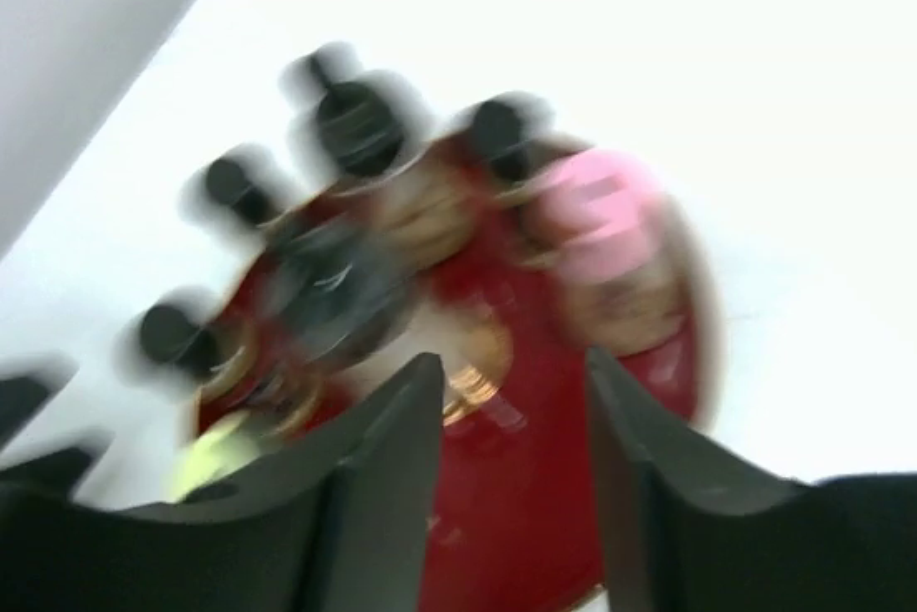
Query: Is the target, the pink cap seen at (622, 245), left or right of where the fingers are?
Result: right
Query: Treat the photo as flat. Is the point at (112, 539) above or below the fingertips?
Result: below
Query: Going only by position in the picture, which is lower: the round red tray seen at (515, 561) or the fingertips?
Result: the round red tray seen at (515, 561)
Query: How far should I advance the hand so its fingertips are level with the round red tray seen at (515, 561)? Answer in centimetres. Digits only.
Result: 1.8
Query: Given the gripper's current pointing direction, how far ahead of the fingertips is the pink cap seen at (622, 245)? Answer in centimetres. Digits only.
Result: 10.1
